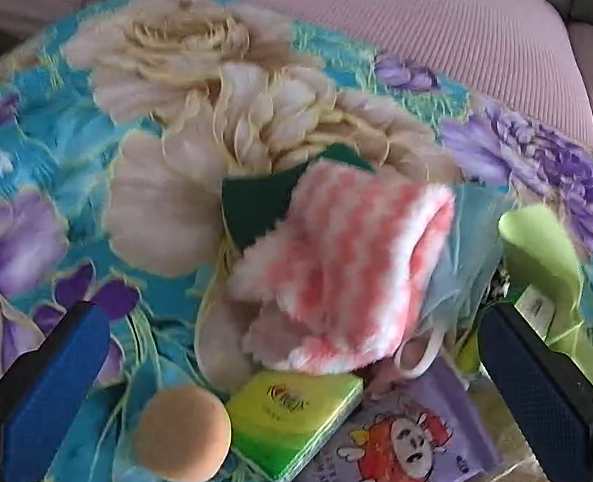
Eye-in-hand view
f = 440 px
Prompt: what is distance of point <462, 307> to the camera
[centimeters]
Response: 19.7cm

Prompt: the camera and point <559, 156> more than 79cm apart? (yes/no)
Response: No

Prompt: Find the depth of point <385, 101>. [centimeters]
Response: 36.8cm

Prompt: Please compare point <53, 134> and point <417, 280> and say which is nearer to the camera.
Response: Point <417, 280>

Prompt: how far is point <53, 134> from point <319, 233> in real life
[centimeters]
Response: 22.2cm

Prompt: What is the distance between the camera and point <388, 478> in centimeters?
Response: 17.8cm

